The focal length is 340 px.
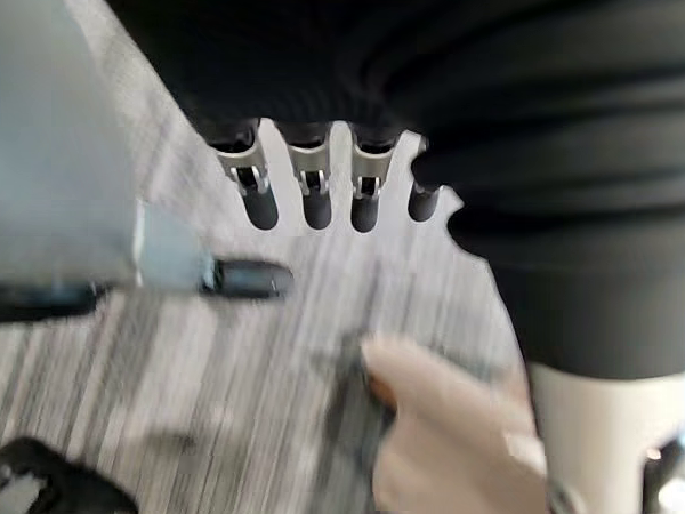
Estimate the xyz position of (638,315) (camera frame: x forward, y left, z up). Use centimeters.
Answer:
(6.1, -5.4, -1.1)

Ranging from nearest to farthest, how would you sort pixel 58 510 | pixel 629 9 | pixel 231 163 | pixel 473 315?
pixel 629 9 < pixel 231 163 < pixel 58 510 < pixel 473 315

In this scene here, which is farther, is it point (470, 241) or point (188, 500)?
point (188, 500)

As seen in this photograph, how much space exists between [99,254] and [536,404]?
236 mm

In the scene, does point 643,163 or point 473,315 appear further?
point 473,315

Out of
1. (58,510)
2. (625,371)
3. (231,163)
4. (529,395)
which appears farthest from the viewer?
(58,510)

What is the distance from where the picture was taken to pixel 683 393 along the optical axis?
0.224 ft

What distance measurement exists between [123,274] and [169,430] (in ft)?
1.354

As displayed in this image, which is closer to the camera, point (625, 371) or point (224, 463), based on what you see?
point (625, 371)

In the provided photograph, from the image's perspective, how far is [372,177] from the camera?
0.153 m

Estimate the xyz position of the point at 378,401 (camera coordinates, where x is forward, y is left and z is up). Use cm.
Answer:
(63.7, -6.7, -27.0)

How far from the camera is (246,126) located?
0.110 meters

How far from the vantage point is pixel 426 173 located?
0.235 ft

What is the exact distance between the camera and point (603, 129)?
4.9 centimetres

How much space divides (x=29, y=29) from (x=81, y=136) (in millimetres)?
46

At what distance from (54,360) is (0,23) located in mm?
568

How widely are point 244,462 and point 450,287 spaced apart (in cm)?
49.3

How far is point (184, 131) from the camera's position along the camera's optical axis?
1.942ft

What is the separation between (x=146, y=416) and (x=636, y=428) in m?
0.639

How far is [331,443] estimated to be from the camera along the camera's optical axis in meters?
0.622

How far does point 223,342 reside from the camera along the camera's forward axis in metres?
0.584

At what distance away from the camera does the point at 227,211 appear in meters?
0.600

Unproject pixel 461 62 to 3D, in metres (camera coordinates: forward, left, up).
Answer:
(0.053, -0.018, 0.030)
